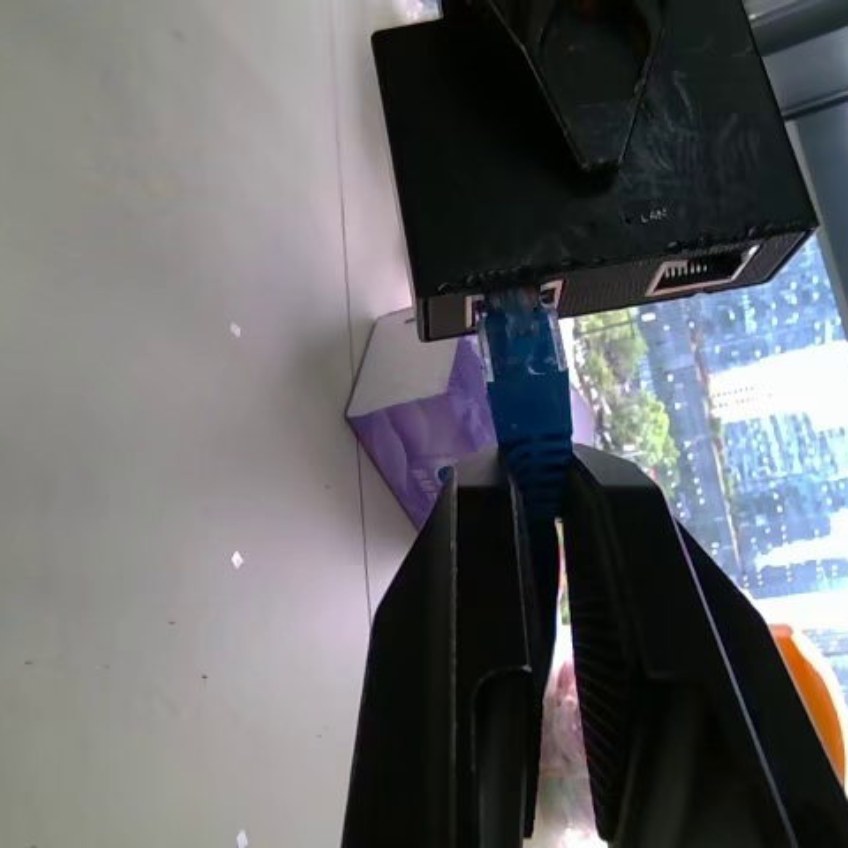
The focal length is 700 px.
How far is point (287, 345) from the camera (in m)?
0.328
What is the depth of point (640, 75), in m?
0.097
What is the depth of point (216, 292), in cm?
28.7
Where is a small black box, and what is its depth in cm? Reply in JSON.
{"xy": [700, 207], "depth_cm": 9.6}
